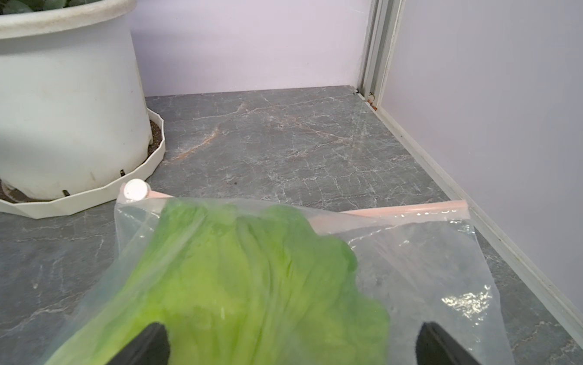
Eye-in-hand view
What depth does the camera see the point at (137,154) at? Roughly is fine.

28 cm

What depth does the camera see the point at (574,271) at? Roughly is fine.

24 cm

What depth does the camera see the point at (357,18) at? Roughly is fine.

44 cm

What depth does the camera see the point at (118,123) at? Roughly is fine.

25 cm

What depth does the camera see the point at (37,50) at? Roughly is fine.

18 cm

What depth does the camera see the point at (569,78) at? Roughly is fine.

24 cm

